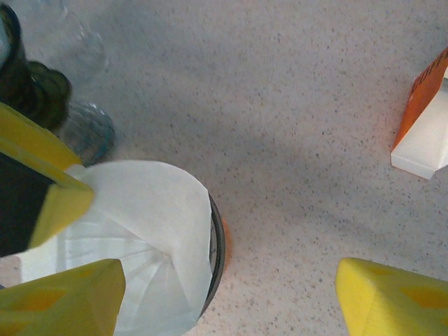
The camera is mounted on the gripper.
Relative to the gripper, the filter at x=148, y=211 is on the left.
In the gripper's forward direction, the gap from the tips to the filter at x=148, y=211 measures 7.0 centimeters.
